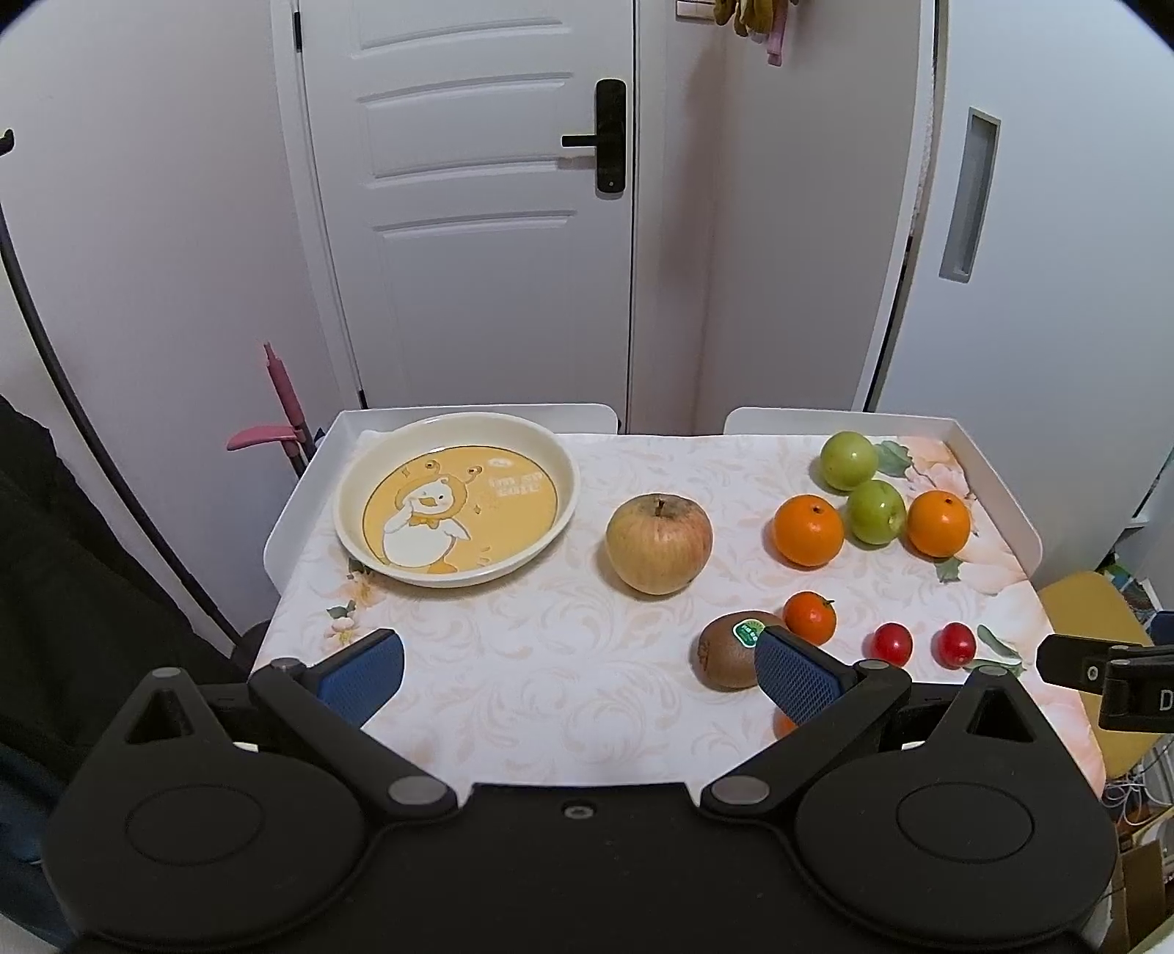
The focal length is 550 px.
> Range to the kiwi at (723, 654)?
Roughly 31.3 cm.
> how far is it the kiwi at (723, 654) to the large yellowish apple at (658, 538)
Around 8.5 cm, point to point.
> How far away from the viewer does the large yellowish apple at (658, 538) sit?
It's about 34.8 cm away.
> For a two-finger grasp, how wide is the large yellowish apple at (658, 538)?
About 7.1 cm across.
